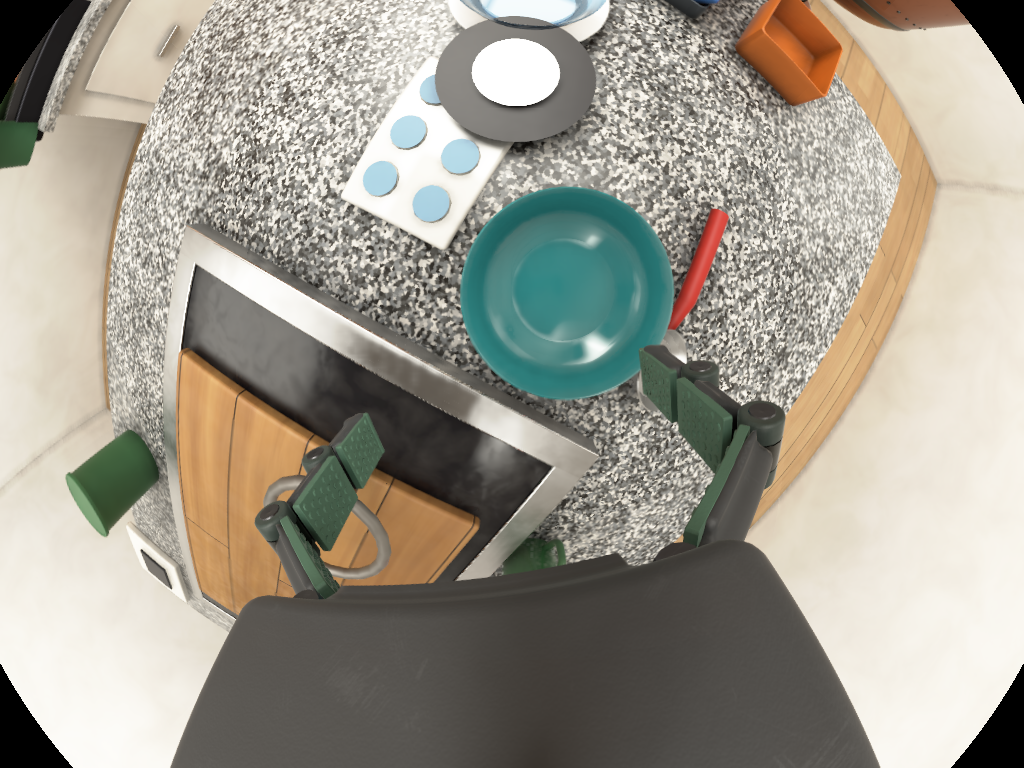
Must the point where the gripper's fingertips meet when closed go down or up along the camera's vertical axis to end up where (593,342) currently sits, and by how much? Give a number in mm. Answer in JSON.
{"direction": "up", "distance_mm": 49}

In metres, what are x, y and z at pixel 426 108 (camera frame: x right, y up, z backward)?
(-0.083, 0.268, -0.261)

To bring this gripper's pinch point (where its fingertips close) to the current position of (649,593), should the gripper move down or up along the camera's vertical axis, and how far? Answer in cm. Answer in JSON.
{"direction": "down", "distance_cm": 1.7}

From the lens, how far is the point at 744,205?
0.998ft

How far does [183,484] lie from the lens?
390mm

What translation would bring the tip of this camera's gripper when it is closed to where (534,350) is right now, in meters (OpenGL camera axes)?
(0.025, 0.041, -0.159)

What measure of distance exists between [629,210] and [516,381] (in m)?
0.173

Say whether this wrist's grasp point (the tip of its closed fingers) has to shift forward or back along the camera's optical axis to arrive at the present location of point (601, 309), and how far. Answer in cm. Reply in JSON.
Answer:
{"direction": "forward", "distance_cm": 15.0}

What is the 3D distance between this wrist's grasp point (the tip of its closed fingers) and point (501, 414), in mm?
192

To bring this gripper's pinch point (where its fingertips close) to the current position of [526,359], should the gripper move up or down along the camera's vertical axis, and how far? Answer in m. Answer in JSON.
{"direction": "up", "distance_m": 0.032}

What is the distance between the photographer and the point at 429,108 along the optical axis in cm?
26.1

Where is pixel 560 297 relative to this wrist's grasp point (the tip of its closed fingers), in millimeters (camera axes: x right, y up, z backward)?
(49, 89, -145)

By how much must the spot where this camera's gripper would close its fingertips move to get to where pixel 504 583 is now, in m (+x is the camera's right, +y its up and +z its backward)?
(0.003, -0.022, 0.120)

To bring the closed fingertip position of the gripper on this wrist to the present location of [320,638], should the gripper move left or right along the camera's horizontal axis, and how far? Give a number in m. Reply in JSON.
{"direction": "left", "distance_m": 0.024}

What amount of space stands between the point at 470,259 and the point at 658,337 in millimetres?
173

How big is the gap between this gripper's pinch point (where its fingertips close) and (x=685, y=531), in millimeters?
117

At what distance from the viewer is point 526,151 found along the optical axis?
0.954ft

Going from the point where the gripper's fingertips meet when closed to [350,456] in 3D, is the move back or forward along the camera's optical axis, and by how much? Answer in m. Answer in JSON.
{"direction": "back", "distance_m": 0.026}

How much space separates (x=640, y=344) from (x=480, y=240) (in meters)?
0.167

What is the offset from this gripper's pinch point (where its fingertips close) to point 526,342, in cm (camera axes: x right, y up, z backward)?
(1.8, 4.8, -15.7)
